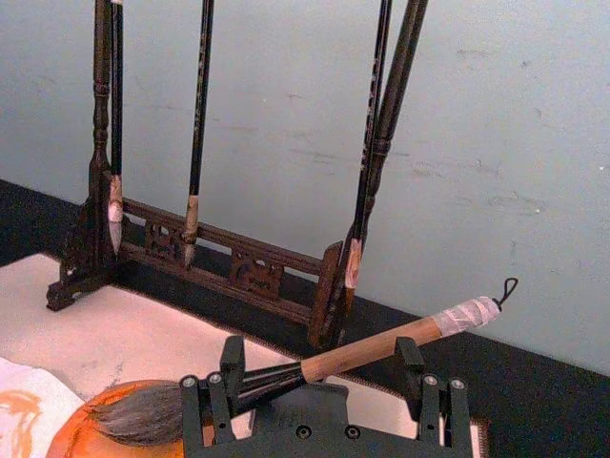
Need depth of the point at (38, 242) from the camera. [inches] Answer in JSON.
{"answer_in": 18.7}

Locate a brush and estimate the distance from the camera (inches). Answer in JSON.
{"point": [362, 354], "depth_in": 8.5}

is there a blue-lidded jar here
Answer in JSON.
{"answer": false}

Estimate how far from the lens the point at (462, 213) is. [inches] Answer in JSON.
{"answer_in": 15.9}

